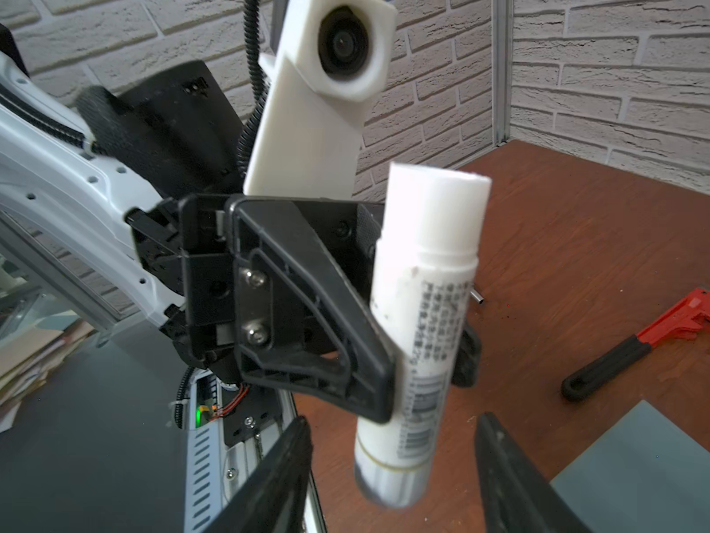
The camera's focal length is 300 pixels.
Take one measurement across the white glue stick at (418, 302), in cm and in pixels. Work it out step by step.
Actual size ≈ 8.7 cm
Edge pixels: (385, 505), (441, 169)
Size in the image = sqrt((441 - 385)^2 + (505 - 169)^2) = 341 px
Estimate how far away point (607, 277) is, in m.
0.422
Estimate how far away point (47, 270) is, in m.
0.524
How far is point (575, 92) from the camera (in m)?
0.649
